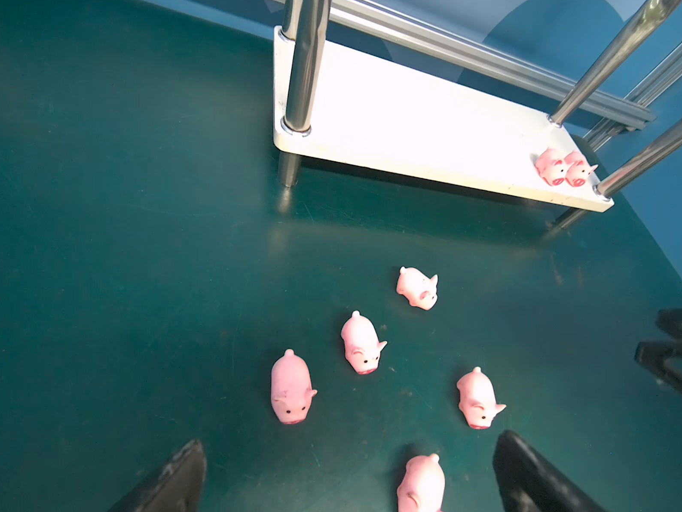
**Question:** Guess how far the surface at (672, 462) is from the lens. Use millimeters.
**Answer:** About 303 millimeters.

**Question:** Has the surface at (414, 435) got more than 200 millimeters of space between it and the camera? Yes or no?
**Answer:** Yes.

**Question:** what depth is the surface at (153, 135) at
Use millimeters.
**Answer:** About 319 millimeters.

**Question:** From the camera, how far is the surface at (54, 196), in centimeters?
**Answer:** About 25.5 centimeters.

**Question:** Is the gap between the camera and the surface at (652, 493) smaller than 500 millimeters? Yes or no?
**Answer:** Yes.

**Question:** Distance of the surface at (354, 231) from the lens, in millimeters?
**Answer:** About 335 millimeters.

